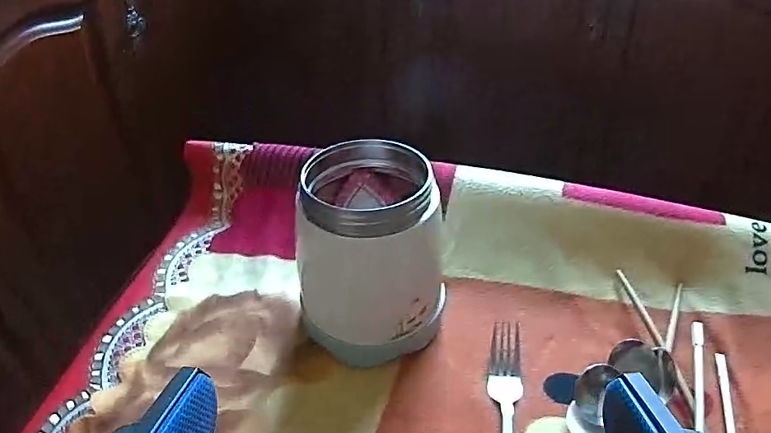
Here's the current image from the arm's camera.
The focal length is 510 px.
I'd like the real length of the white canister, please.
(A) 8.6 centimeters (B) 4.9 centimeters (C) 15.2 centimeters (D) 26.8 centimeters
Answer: C
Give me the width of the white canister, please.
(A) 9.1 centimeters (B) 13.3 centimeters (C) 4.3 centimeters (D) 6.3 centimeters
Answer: A
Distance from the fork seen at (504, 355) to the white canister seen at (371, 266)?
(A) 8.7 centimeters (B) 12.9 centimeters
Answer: B
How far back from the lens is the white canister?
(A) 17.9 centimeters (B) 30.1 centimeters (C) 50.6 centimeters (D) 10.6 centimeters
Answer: B
